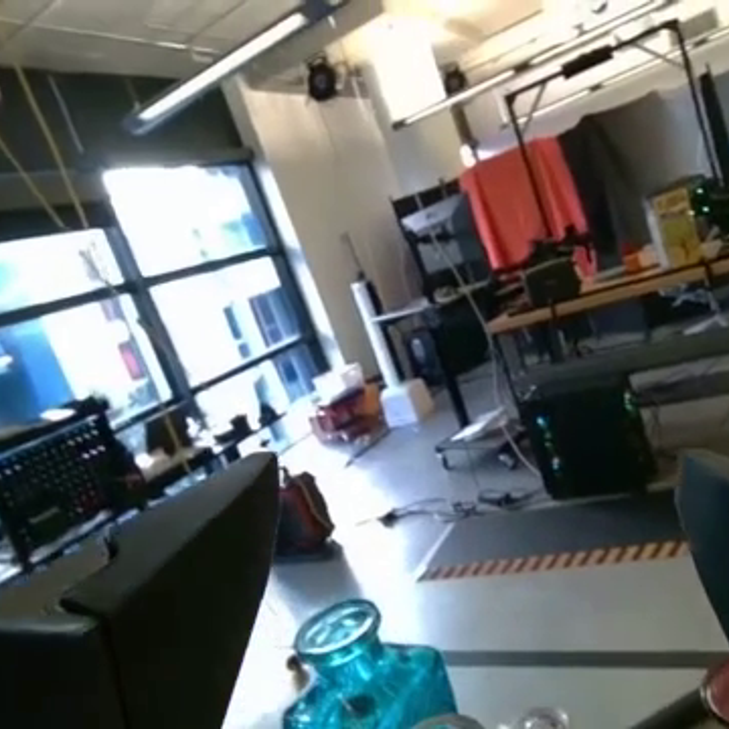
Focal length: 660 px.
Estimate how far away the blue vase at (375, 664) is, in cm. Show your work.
Real size ≈ 6.9 cm
Edges: (308, 664), (444, 664)
Size in the image = 444 - 308 = 136 px
Depth = focal length · real size / size in the image = 660 · 6.9 / 136 = 33.5 cm
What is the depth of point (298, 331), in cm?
576.4
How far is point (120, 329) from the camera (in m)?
4.392
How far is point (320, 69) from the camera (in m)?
5.372
